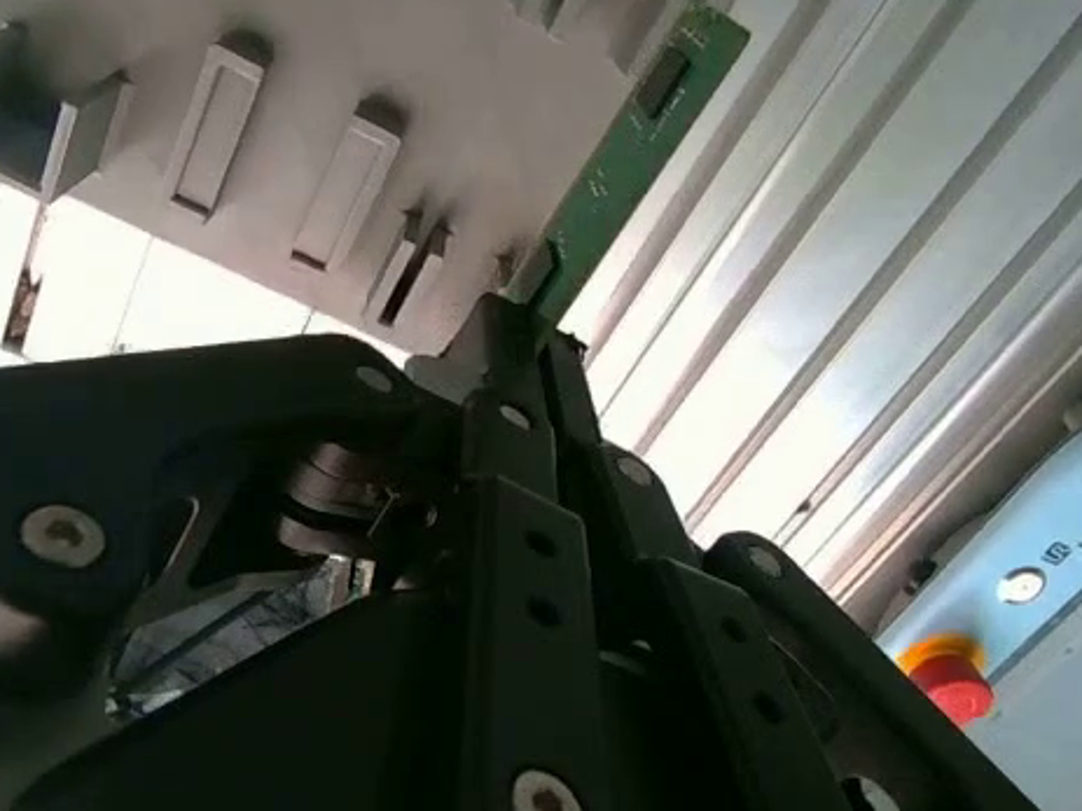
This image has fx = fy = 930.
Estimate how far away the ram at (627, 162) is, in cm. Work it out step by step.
Real span ≈ 5.7 cm
Edge pixels: (535, 307), (723, 14)
Apparent span = √((723 - 535)² + (307 - 14)²) = 348 px
Distance from the camera = focal length · real span / apparent span = 930 · 5.7 / 348 = 15.2 cm
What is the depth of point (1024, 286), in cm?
33.4
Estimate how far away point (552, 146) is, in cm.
30.7
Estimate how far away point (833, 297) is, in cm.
33.9
